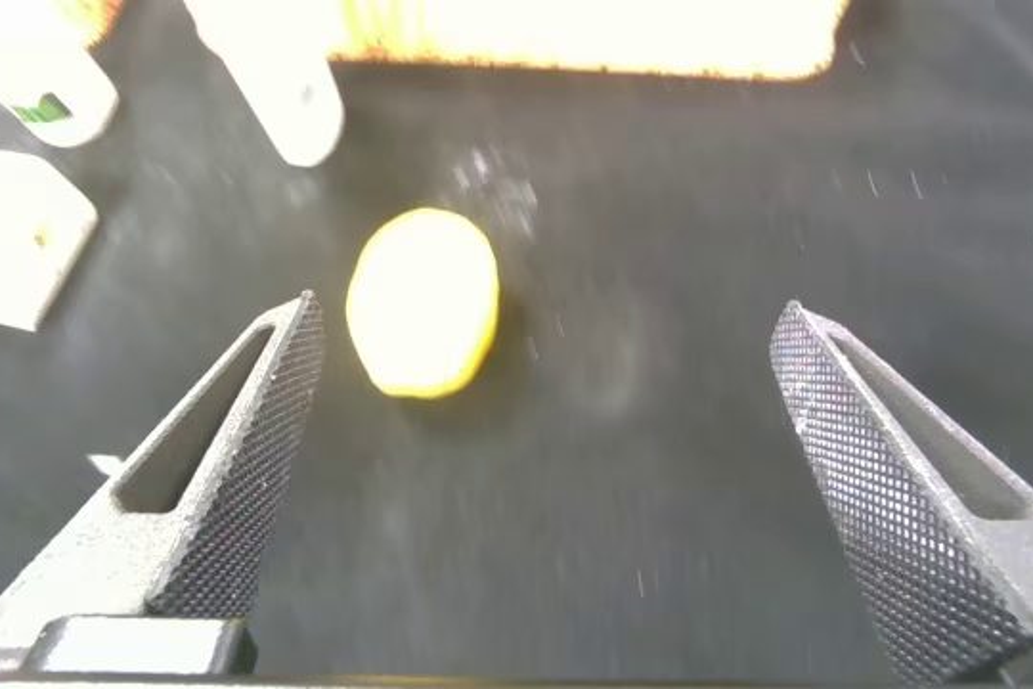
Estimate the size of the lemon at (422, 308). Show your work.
Physical size ≈ 8.4 cm
Endpoints: (422, 209), (422, 397)
Size in the image = 397 - 209 = 188 px
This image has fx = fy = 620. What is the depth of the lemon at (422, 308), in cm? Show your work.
Distance = focal length × physical size / size in the image = 620 × 8.4 / 188 = 27.7 cm
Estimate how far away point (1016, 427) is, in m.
0.26
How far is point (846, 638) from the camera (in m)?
0.24
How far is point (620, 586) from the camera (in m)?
0.26
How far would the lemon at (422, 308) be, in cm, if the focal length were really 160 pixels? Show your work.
Distance = focal length × physical size / size in the image = 160 × 8.4 / 188 = 7.1 cm
